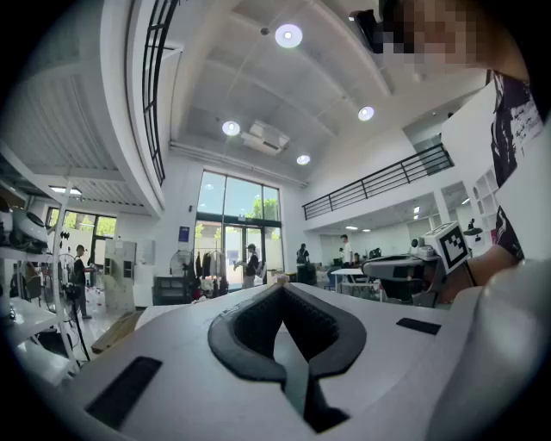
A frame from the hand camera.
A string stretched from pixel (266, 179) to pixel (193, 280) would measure 3.92 m.
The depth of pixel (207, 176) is 3.61 m.
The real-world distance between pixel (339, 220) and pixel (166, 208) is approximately 5.13 m.
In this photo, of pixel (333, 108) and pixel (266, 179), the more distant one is pixel (266, 179).
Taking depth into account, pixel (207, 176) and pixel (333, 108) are 4.35 m apart.
